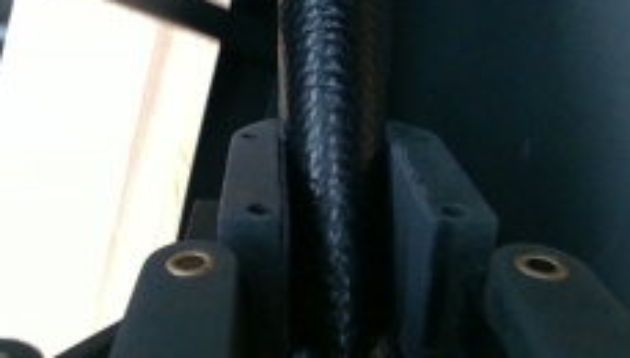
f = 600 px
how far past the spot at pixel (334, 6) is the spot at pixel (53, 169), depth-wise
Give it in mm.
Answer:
197
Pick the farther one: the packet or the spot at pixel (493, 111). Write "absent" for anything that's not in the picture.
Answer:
absent
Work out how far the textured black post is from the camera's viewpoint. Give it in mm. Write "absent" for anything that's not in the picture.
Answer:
104
